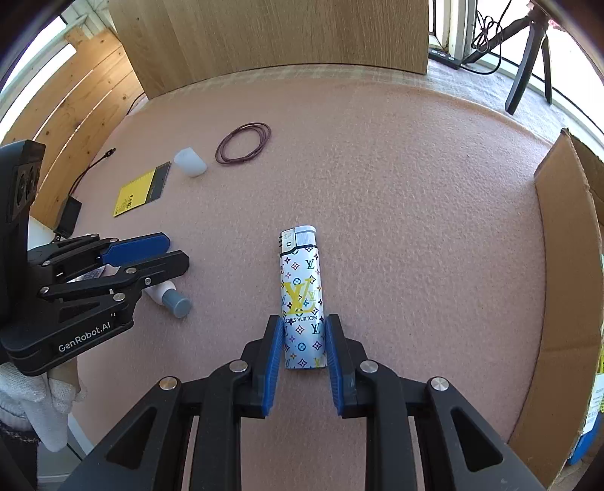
- estimated depth of the grey-blue cap at [178, 302]: 138mm
- farther item, the spot at pixel [497, 193] vs the spot at pixel [148, 227]: The spot at pixel [148, 227]
- distance between the grey-blue cap at [178, 302] and the spot at pixel [148, 227]: 104mm
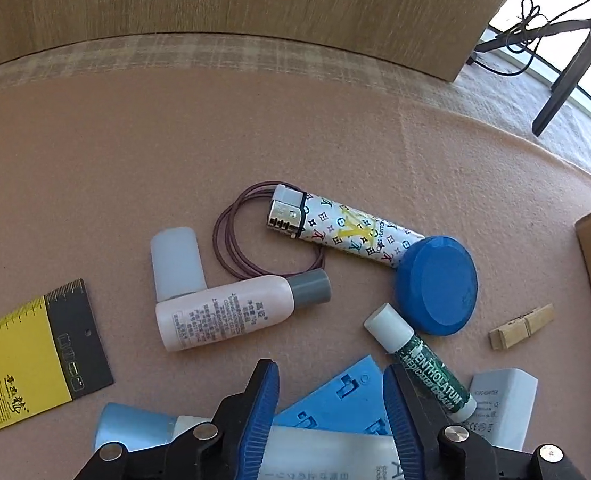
- estimated depth of the spot at pixel [464, 73]: 275mm
- farther item, the spot at pixel [124, 127] vs the spot at pixel [241, 384]: The spot at pixel [124, 127]
- distance between the spot at pixel [241, 384] and the spot at pixel [124, 127]: 155mm
